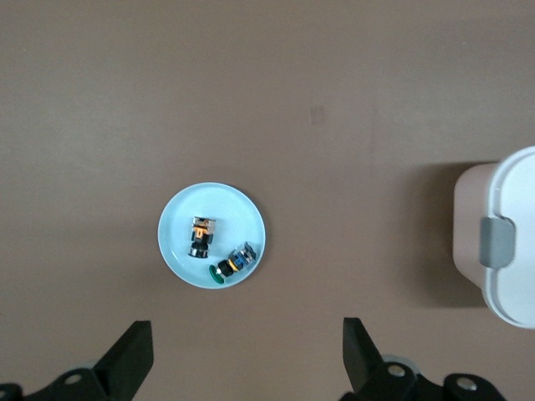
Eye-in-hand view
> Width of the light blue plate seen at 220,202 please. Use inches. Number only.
7.3
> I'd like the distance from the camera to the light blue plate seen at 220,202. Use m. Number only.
0.562
